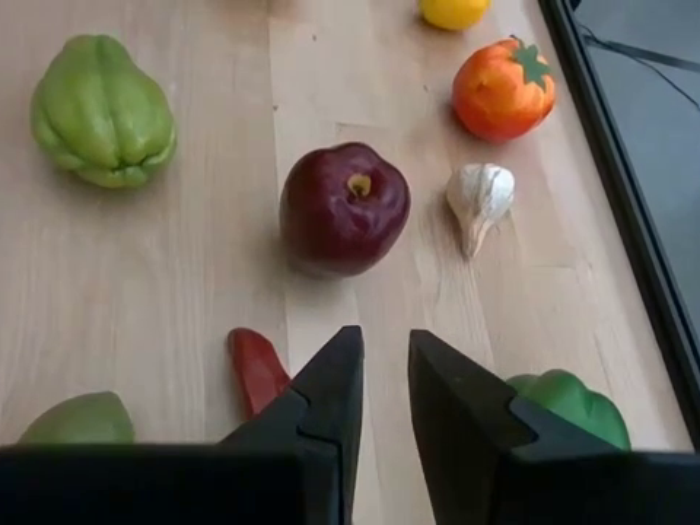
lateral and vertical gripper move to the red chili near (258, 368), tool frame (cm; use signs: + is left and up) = (5.7, -8.1)
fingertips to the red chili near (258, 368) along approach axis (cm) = 11.4
